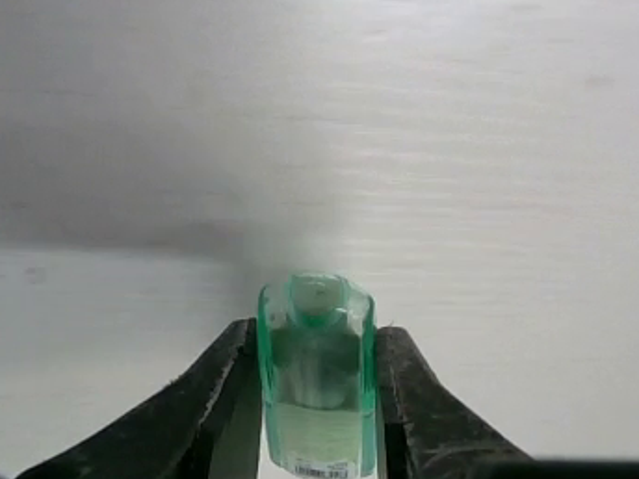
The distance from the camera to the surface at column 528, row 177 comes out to 168 mm.
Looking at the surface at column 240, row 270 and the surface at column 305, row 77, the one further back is the surface at column 240, row 270.
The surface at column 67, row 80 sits 130 mm from the camera.
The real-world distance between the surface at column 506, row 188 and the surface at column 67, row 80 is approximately 97 mm.
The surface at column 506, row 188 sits 169 mm from the camera.
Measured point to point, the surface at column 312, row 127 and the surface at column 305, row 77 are 12 mm apart.
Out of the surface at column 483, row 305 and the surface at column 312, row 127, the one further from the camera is the surface at column 483, row 305.
